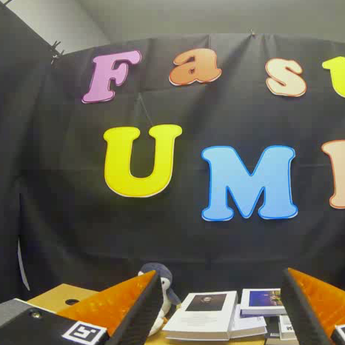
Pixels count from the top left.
Q1. Find the distance between the point at [193, 9] and the camera.
A1. 79.1 inches.

Q2. Judging by depth only, is the point at [89, 267] nearer to the viewer than the point at [219, 13]? Yes or no?
A2. Yes.

Q3. Is the point at [240, 144] more in the foreground than the point at [148, 70]? Yes or no?
A3. Yes.

Q4. Quick check: how far is the point at [240, 144] from the point at [219, 13]?
A4. 82.9 inches.

Q5. depth of the point at [213, 75]
A5. 39.2 inches.

Q6. What's the distance to the point at [35, 116] from the camera position?
A6. 43.2 inches.

